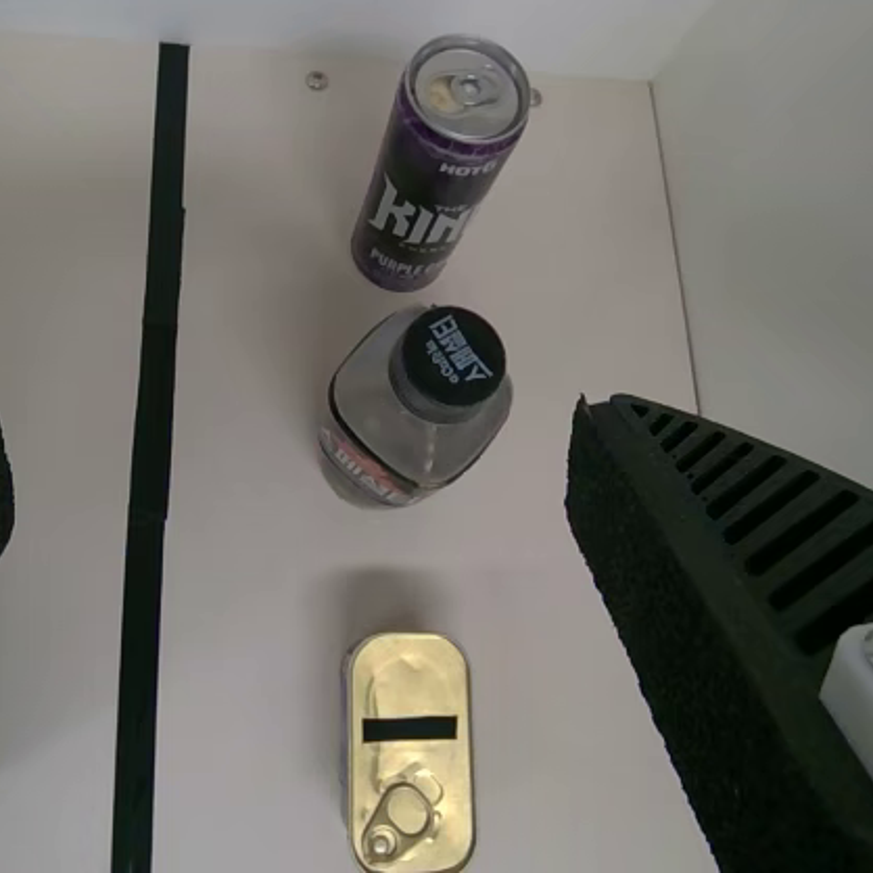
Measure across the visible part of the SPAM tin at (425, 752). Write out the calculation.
Physical size ≈ 5.6 cm
Opposite edges: (345, 752), (473, 752)
Size in pixels = 473 − 345 = 128 px
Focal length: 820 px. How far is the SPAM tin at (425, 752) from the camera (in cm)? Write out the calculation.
Depth = focal length × physical size ÷ size in pixels = 820 × 5.6 ÷ 128 = 35.9 cm
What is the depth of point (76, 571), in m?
0.41
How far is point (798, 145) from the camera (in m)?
0.41
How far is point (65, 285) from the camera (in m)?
0.45
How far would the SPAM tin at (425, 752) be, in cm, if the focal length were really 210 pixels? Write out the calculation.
Depth = focal length × physical size ÷ size in pixels = 210 × 5.6 ÷ 128 = 9.2 cm
